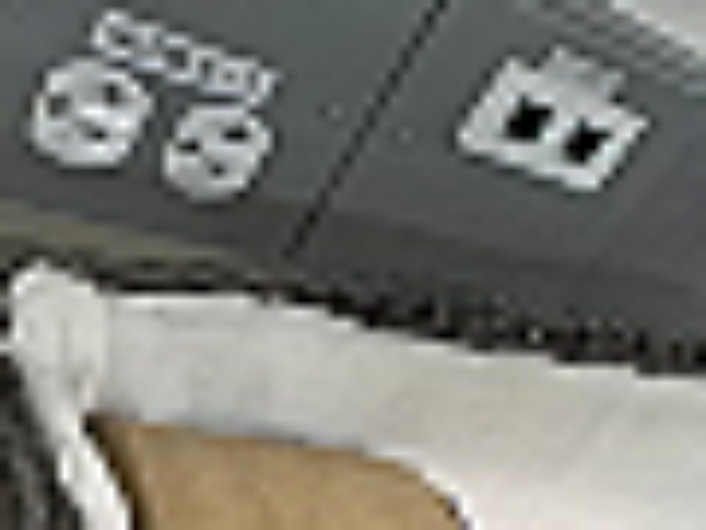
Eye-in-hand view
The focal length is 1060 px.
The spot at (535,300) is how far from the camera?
44.2 cm
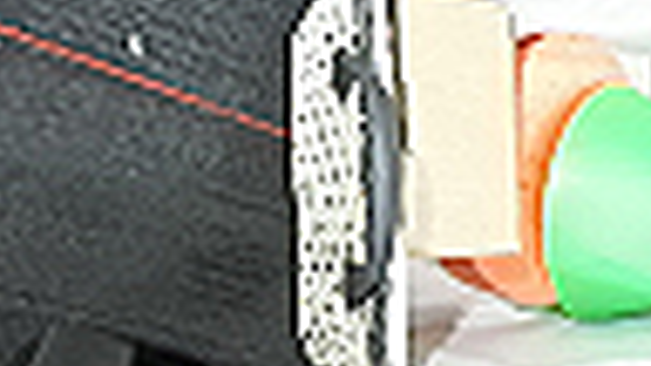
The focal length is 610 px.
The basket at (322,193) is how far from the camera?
43.2 cm
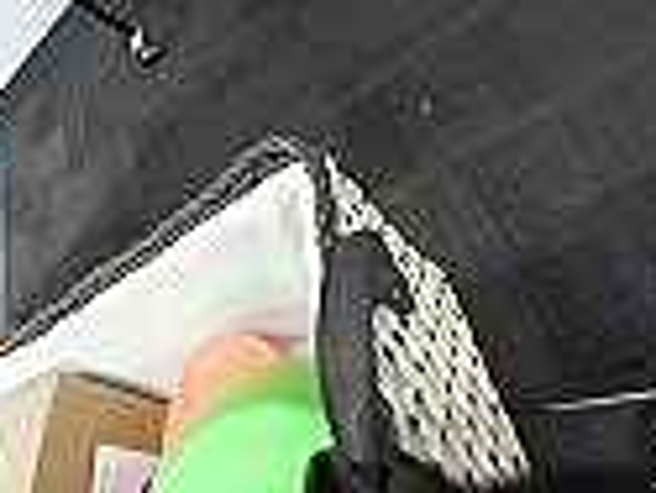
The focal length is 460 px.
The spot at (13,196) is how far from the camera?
172.1 cm
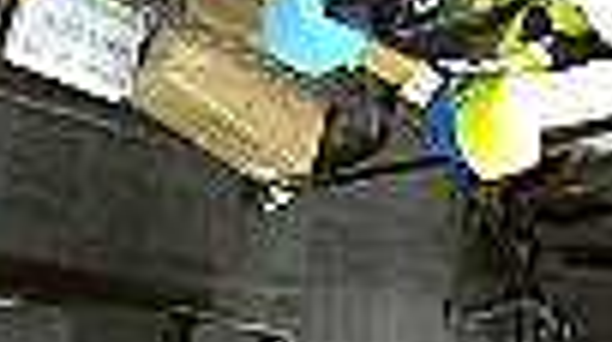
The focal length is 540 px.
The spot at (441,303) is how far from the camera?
160.0 cm
